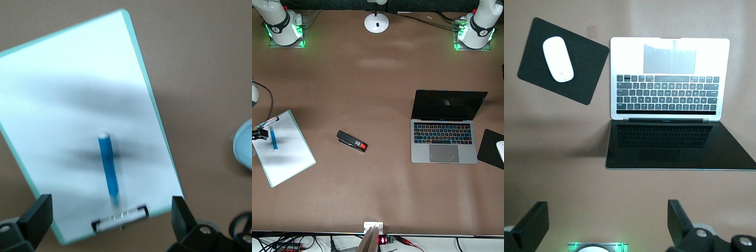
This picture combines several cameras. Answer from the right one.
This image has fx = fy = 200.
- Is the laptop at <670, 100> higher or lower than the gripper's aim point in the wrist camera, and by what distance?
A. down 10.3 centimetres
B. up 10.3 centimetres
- B. up 10.3 centimetres
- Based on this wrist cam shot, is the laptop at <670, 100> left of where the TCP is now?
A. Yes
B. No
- B. No
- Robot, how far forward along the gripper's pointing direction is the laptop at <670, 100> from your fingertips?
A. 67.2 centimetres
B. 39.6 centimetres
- B. 39.6 centimetres
